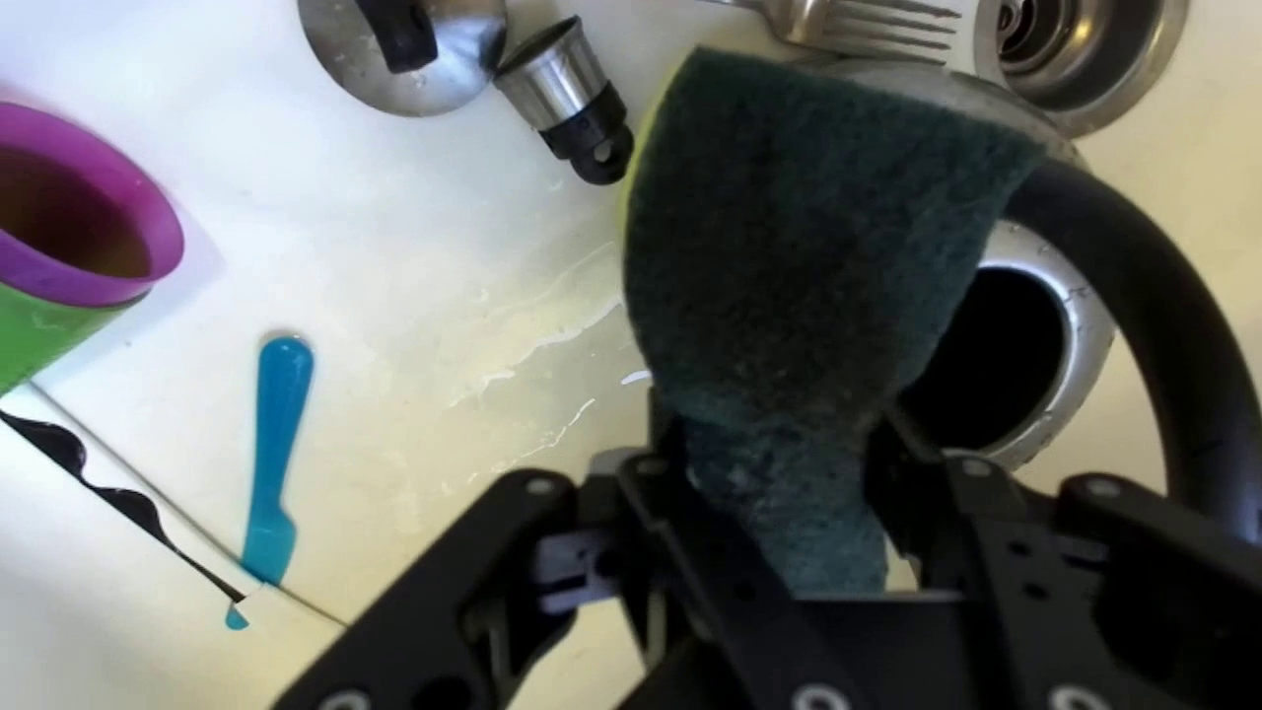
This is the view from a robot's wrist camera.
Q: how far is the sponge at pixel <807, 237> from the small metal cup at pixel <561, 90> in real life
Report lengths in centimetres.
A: Roughly 18.3 cm in a straight line.
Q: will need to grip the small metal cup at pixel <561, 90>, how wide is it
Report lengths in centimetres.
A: Probably around 3.6 cm.
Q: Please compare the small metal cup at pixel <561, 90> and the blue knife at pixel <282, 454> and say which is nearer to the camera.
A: Going with the small metal cup.
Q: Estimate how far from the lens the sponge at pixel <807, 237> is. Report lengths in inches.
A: Around 4.7 in.
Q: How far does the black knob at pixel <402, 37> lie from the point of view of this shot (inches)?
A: Its depth is about 9.5 in.
